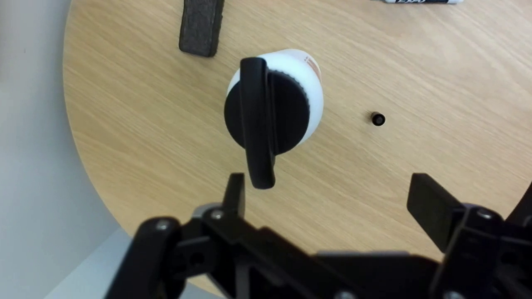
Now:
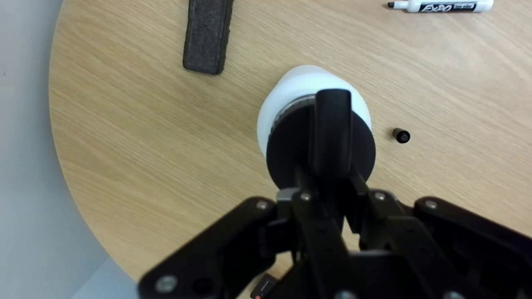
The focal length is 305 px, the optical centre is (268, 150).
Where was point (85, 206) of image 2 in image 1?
[94, 173]
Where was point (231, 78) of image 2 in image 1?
[223, 60]
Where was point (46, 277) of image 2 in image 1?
[62, 238]
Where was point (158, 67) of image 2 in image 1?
[158, 48]
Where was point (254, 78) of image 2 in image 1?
hidden
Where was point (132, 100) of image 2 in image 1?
[135, 78]
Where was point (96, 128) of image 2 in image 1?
[104, 103]
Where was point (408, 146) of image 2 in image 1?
[385, 129]
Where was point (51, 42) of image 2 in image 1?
[65, 24]
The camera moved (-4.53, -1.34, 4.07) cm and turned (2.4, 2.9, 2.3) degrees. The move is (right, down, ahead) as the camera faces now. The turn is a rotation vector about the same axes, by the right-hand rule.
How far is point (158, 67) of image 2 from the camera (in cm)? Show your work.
Same point in image 1: (158, 48)
Lens distortion: small
Without the rotation = (158, 48) rotated by (-2.4, -2.9, -2.3) degrees = (138, 65)
Disparity in x = 138 - 158 = -20 px
Pixels from centre = 138 - 268 = -130 px
Depth = (focal length * move right - pixels from centre * move ahead) / disparity = (305 * (-4.53) - (-130) * 4.07) / (-20) = (-1381.65 - (-529.1)) / (-20) = -852.55 / (-20) = 42.6 cm
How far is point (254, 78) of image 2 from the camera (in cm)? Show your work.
Same point in image 1: hidden, so can't triangulate
Estimated depth ≈ 42.5 cm
